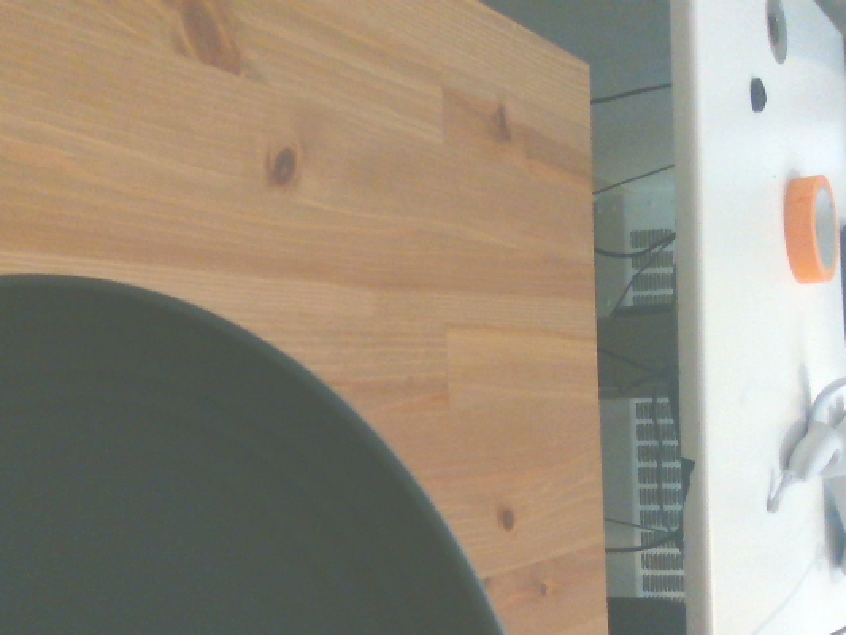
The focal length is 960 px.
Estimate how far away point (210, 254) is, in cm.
37.7
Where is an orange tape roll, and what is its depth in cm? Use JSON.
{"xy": [811, 227], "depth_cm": 94.2}
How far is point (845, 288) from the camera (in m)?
1.125
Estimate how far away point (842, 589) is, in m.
1.062
